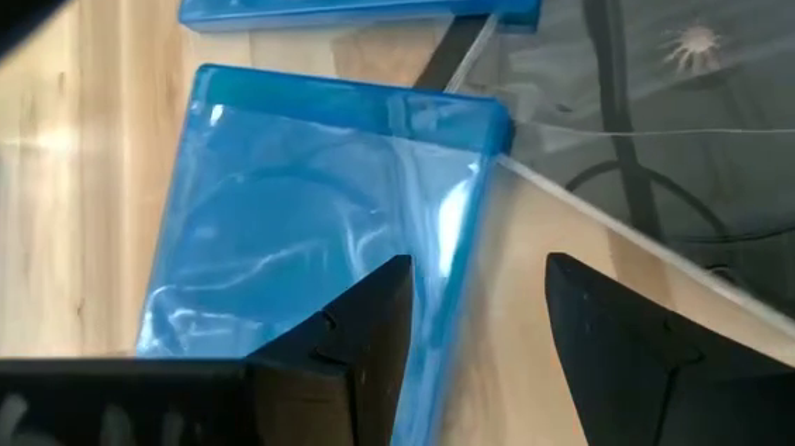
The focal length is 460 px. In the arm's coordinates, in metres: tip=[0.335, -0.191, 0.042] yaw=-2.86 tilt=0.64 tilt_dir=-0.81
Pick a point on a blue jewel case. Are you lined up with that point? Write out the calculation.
Blue jewel case: pixel (318, 227)
Going straight down, the gripper lands at: (520, 281)
Error right in the image ~ -0.065 m
Error up in the image ~ 0.019 m
Image right, in the arm's axes = (cos(yaw), sin(yaw)) = (cos(-2.86), sin(-2.86)) = (-0.961, -0.278)
Image up, in the arm's axes = (-sin(yaw), cos(yaw)) = (0.278, -0.961)
Move = error right * image right + error up * image up = -0.065 * (-0.961, -0.278) + 0.019 * (0.278, -0.961) = (0.068, 0.000) m
New position = tip + move = (0.335, -0.191) + (0.068, 0.000) = (0.403, -0.191) m
Distance to move = sqrt(0.068**2 + 0.000**2) = 0.068 m
Lined up (within 0.02 m)? 0.068 >= 0.02, so no
